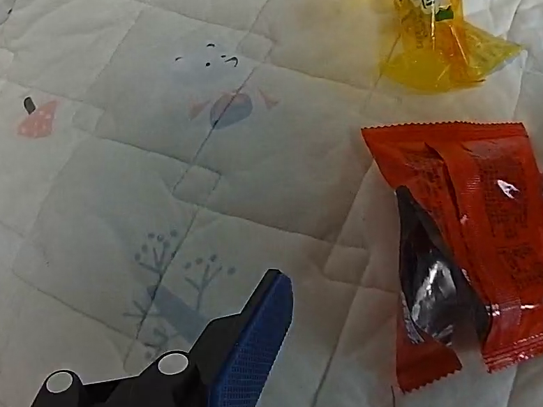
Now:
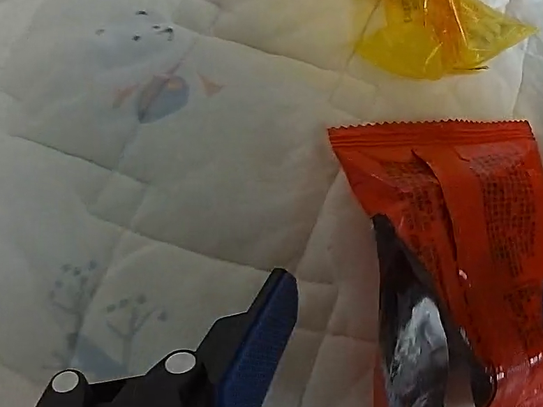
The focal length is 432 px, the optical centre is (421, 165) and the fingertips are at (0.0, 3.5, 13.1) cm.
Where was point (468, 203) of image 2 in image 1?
[470, 182]
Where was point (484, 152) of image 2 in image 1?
[484, 145]
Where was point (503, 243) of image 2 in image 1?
[499, 212]
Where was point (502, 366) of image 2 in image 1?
[497, 304]
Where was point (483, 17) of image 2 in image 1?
[484, 42]
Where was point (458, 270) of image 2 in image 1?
[462, 232]
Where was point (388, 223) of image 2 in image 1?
[409, 198]
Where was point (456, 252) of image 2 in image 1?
[460, 219]
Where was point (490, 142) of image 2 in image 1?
[489, 138]
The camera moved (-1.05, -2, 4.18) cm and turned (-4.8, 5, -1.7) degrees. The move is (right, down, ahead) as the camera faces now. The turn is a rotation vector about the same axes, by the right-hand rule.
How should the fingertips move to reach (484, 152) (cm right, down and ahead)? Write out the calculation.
In image 1: (484, 145)
Lens distortion: small
Corrected for the turn = (484, 145) rotated by (4.8, -5, 1.7) degrees = (447, 110)
Parallax in y = 110 − 152 = -42 px
Pixels from centre = 110 − 165 = -55 px
Depth = (focal length × move down − pixels from centre × move ahead) ÷ parallax = (432 × (-2) − (-55) × 4.18) ÷ (-42) = (-864 − (-229.9)) ÷ (-42) = -634.1 ÷ (-42) = 15.1 cm
Right of the camera = (x − centre x) × depth ÷ focal length = (484 − 421) × 15.1 ÷ 432 = 2.2 cm
Down from the camera = (y − centre y) × depth ÷ focal length = (152 − 165) × 15.1 ÷ 432 = -0.5 cm
From the fingertips = (right, down, depth) − fingertips = (2.2, -0.5, 15.1) − (0.0, 3.5, 13.1) = (2.2, -4.0, 2.0) cm
Would closing now pinch that exact spot? no
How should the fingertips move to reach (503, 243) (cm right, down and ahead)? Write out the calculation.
In image 1: (499, 212)
Lens distortion: small
Corrected for the turn = (499, 212) rotated by (4.8, -5, 1.7) degrees = (459, 177)
Parallax in y = 177 − 243 = -66 px
Pixels from centre = 177 − 165 = 12 px
Depth = (focal length × move down − pixels from centre × move ahead) ÷ parallax = (432 × (-2) − 12 × 4.18) ÷ (-66) = (-864 − 50.16) ÷ (-66) = -914.16 ÷ (-66) = 13.9 cm
Right of the camera = (x − centre x) × depth ÷ focal length = (503 − 421) × 13.9 ÷ 432 = 2.6 cm
Down from the camera = (y − centre y) × depth ÷ focal length = (243 − 165) × 13.9 ÷ 432 = 2.5 cm
From the fingertips = (right, down, depth) − fingertips = (2.6, 2.5, 13.9) − (0.0, 3.5, 13.1) = (2.6, -1.0, 0.8) cm
Would closing now pinch that exact spot? maybe
